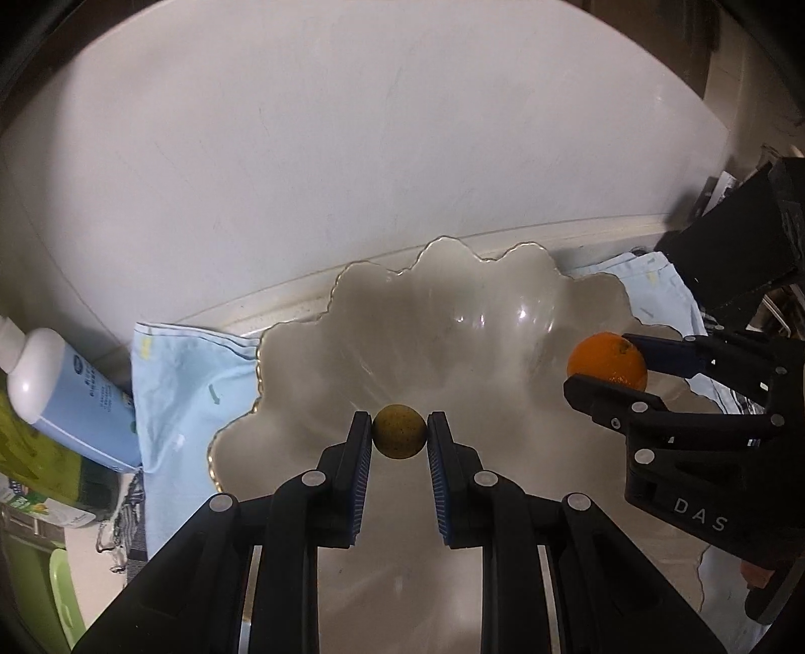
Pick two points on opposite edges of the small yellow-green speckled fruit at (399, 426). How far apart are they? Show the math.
True span ≈ 2.2 cm
Edge pixels: (399, 404), (399, 460)
Apparent span = 460 - 404 = 56 px
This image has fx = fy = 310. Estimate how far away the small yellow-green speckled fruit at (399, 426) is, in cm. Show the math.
Distance from the camera = focal length * true span / apparent span = 310 * 2.2 / 56 = 12.2 cm
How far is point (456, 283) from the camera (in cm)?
19.7
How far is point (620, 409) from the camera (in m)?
0.098
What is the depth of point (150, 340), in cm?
14.9
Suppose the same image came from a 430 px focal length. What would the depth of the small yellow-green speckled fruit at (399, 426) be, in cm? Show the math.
Distance from the camera = focal length * true span / apparent span = 430 * 2.2 / 56 = 16.9 cm
